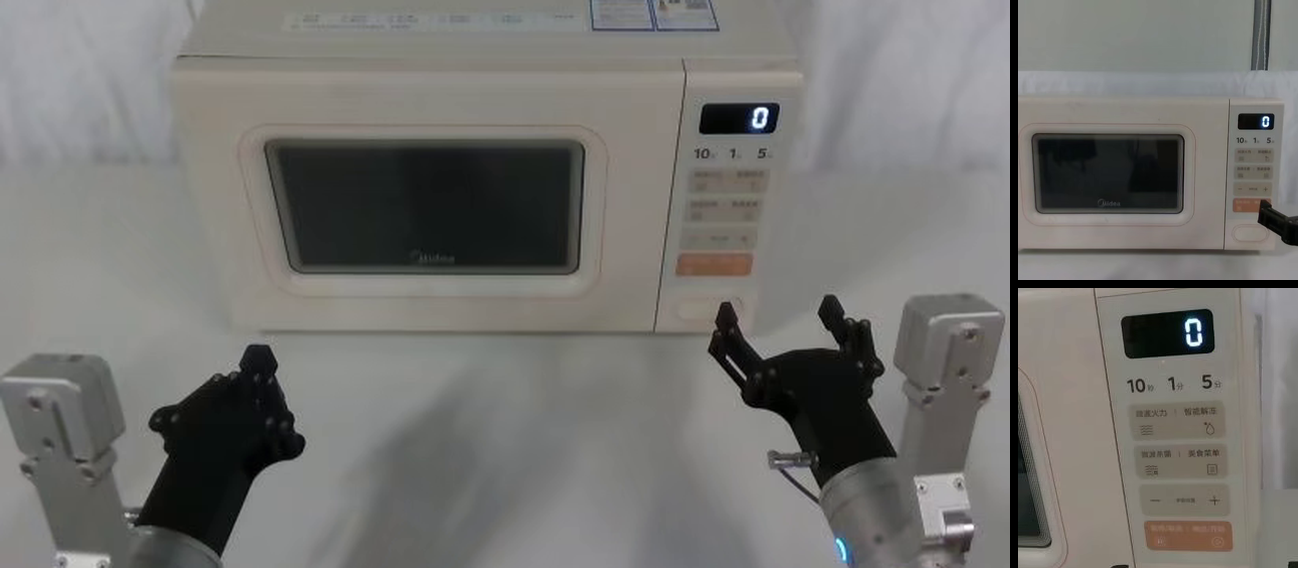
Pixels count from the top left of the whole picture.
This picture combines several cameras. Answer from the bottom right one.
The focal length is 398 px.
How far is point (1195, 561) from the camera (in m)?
0.27
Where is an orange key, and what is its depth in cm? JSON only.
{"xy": [1190, 536], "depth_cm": 26.1}
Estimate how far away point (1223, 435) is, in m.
0.23
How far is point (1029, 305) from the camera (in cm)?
22.8
